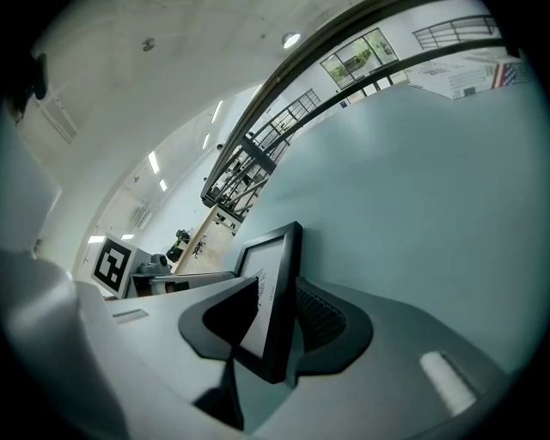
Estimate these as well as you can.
**Question:** how much further back is pixel (257, 263) compared to pixel (329, 272)
Use a full sentence.
**Answer:** The distance from the camera to pixel (257, 263) exceeds that to pixel (329, 272) by 6.8 cm.

**Question:** Please tell me whether pixel (292, 176) or pixel (366, 256) is farther from the camera. Use a full sentence.
**Answer:** Of pixel (292, 176) and pixel (366, 256), the one with the larger depth is pixel (292, 176).

**Question:** the depth at pixel (357, 160)? Tell me briefly.
**Answer:** The camera's distance to pixel (357, 160) comes out to 14.4 cm.

**Question:** Please tell me whether pixel (333, 144) or pixel (216, 210) is farther from the camera. Tell me briefly.
**Answer:** For pixel (333, 144) versus pixel (216, 210), the deeper object is pixel (216, 210).

**Question:** Estimate how far pixel (357, 160) lies from pixel (257, 263) in the physical scene. Use a full sentence.
**Answer:** Pixel (357, 160) lies at a distance from pixel (257, 263) of about 18.9 cm.

